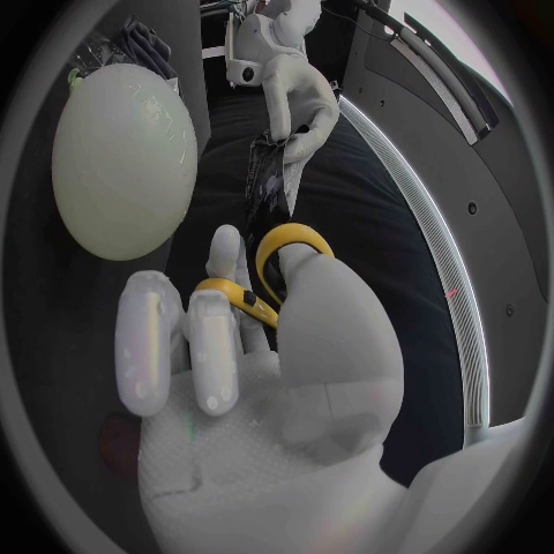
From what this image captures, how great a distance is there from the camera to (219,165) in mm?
920

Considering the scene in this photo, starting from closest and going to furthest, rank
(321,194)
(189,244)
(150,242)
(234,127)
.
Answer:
(150,242) < (189,244) < (321,194) < (234,127)

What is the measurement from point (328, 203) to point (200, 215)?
2.478 ft

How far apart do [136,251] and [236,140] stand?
133.6 centimetres

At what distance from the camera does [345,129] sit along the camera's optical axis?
153.1 centimetres

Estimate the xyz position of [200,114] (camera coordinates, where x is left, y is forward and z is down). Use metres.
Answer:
(0.263, 0.414, -0.471)

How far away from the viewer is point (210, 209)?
2.466 ft

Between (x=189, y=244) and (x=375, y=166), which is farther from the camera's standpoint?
(x=375, y=166)

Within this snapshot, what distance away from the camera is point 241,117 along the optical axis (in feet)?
4.383

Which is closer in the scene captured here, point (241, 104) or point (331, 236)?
point (331, 236)

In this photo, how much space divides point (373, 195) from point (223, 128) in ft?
4.666

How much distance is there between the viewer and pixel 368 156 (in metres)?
1.309

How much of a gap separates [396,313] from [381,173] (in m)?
1.182

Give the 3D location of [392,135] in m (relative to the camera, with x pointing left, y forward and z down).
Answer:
(-1.265, 1.085, -1.185)

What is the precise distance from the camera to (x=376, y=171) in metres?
1.204

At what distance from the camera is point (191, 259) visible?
63.0 centimetres

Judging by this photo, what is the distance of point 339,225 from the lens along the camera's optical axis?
852 mm
